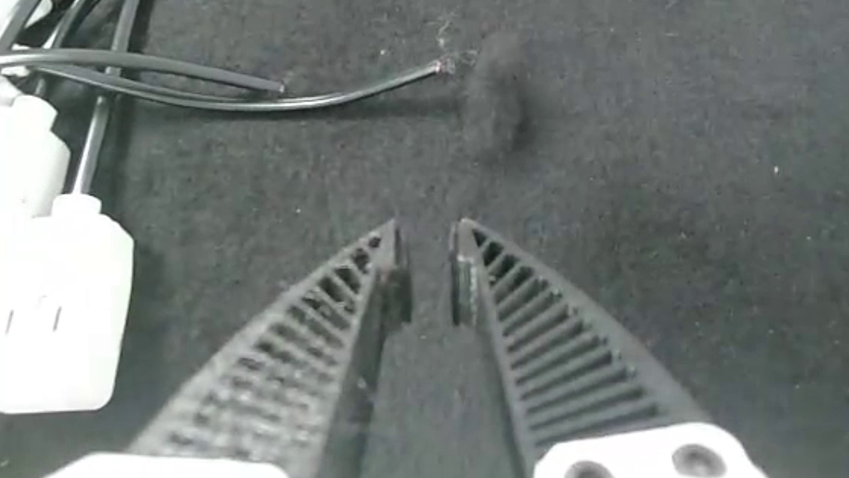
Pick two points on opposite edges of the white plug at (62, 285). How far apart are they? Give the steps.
True span ≈ 5.8 cm
Opposite edges: (62, 196), (62, 410)
Span in pixels = 410 − 196 = 214 px
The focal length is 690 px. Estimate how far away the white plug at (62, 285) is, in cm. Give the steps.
Depth = focal length × true span / span in pixels = 690 × 5.8 / 214 = 18.7 cm
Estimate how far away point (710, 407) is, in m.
0.175
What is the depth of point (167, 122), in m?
0.215
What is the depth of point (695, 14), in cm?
21.6
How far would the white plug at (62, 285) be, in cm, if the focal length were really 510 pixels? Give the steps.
Depth = focal length × true span / span in pixels = 510 × 5.8 / 214 = 13.8 cm
